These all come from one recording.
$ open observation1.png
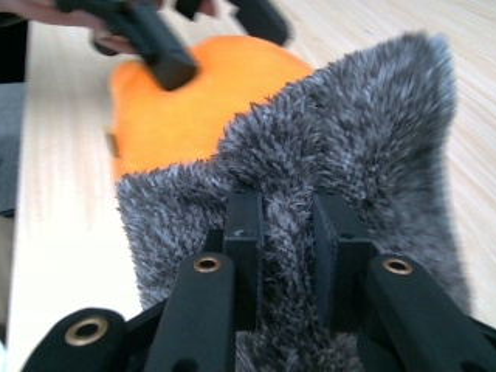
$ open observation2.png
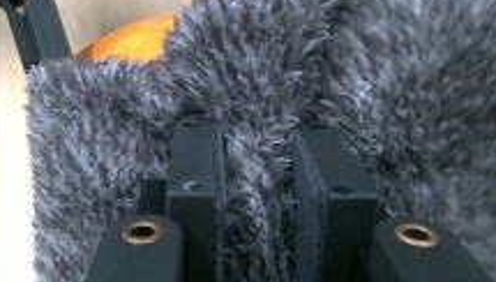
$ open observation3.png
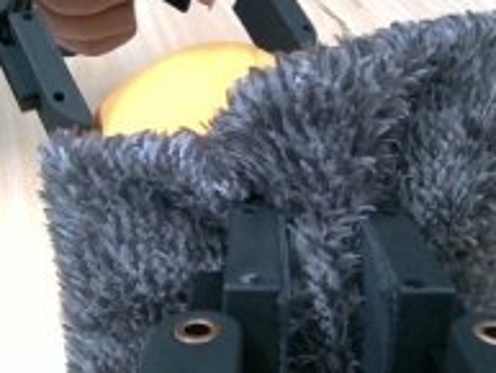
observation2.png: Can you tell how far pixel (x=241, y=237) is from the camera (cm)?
8.9 cm
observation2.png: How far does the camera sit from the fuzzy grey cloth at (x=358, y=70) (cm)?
9.5 cm
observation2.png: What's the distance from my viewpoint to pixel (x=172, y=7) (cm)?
32.3 cm
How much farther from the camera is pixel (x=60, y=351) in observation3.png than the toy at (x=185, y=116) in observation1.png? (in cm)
9.6 cm
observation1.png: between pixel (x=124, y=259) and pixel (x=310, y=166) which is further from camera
pixel (x=124, y=259)
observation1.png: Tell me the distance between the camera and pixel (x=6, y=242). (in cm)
29.3 cm
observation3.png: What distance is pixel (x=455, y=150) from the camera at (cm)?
9.7 cm
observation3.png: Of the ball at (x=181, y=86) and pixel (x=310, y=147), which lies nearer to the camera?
pixel (x=310, y=147)
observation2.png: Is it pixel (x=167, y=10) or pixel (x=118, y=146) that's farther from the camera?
pixel (x=167, y=10)
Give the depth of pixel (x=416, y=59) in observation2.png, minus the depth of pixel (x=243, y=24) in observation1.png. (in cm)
-10.9 cm
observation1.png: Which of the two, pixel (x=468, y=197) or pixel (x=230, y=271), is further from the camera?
pixel (x=468, y=197)
